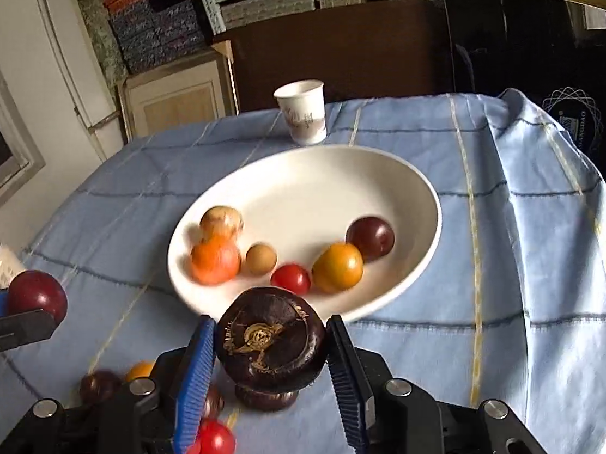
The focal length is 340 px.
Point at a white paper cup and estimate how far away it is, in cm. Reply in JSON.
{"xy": [301, 100], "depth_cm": 44.0}
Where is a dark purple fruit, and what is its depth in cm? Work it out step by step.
Pixel: (371, 235)
Opposite edges: (356, 220), (386, 254)
Span in pixels = √((386 - 356)² + (254 - 220)²) = 45 px
Actual span ≈ 3.6 cm
Depth = focal length × actual span / span in pixels = 340 × 3.6 / 45 = 27.2 cm
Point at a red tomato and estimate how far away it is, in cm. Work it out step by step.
Pixel: (289, 277)
Opposite edges: (275, 270), (310, 284)
Span in pixels = √((310 - 275)² + (284 - 270)²) = 38 px
Actual span ≈ 2.9 cm
Depth = focal length × actual span / span in pixels = 340 × 2.9 / 38 = 25.9 cm
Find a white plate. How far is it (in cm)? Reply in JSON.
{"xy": [298, 201], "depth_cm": 37.4}
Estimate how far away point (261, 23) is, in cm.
113.5
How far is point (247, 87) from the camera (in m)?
1.304
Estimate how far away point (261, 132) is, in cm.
57.0
